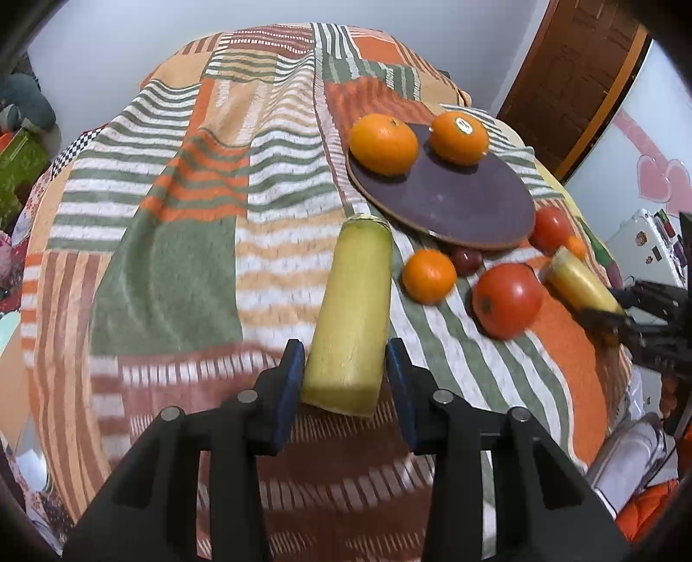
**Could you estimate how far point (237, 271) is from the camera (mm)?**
153mm

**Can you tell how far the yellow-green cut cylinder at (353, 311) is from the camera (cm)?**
12.1cm

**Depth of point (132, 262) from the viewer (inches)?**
5.0in

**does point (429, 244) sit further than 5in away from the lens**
yes

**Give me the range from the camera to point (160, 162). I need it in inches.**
7.8in

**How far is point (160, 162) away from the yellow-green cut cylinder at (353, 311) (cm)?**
24.2cm

